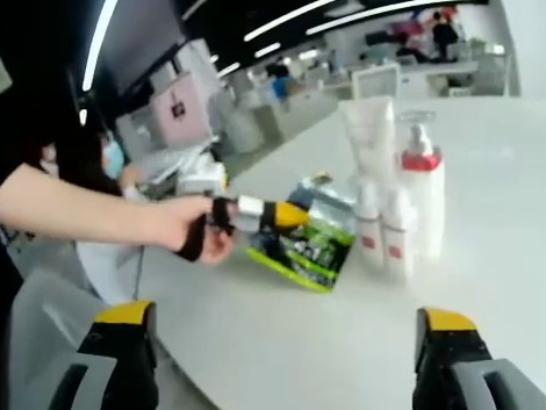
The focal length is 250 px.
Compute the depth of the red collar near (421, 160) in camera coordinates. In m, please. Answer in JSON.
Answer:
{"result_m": 0.191}
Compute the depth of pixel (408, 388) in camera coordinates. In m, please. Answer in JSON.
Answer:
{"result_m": 0.137}
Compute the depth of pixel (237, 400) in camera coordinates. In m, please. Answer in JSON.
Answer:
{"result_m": 0.182}
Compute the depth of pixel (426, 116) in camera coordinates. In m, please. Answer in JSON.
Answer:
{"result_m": 0.183}
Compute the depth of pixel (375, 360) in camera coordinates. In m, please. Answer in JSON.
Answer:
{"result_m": 0.174}
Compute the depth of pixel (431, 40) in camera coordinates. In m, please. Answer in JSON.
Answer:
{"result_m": 2.857}
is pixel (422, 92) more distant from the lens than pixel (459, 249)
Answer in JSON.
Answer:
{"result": true}
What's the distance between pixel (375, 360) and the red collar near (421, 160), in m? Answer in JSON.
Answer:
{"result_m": 0.185}
